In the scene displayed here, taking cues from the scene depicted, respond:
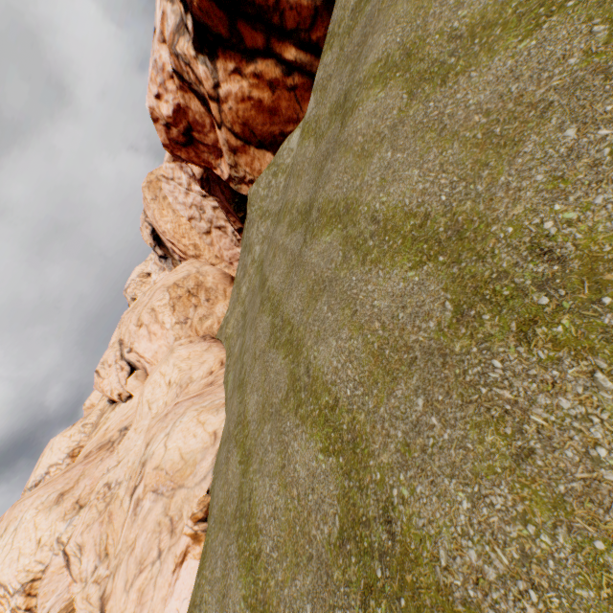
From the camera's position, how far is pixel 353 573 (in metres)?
3.41

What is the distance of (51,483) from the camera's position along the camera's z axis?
2598 cm

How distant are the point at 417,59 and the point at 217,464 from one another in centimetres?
1260

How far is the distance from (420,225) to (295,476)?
14.8 ft

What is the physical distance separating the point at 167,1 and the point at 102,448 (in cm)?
3526

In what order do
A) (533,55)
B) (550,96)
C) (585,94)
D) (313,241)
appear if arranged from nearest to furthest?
(585,94) → (550,96) → (533,55) → (313,241)

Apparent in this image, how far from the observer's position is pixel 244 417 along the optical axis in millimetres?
9023

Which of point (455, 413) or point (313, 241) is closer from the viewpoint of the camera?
point (455, 413)

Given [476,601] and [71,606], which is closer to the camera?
[476,601]

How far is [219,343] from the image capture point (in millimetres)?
24047

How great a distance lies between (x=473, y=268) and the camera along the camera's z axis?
11.1 feet

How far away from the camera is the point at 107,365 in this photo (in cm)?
3609

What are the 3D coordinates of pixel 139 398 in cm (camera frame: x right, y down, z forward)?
(-1471, 814, 2698)

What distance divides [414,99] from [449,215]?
9.63 ft

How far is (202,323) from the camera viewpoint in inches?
1182

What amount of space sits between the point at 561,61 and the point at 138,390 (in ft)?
131

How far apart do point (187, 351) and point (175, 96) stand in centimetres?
1995

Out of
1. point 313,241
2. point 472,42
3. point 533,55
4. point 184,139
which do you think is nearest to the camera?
point 533,55

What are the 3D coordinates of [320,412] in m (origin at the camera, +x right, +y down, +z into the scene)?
(0.23, 1.76, 5.11)

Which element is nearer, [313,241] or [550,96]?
[550,96]

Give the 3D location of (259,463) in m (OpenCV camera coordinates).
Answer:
(-1.04, 3.43, 6.72)

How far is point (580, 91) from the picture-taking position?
3.01m

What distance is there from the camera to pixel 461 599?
234cm
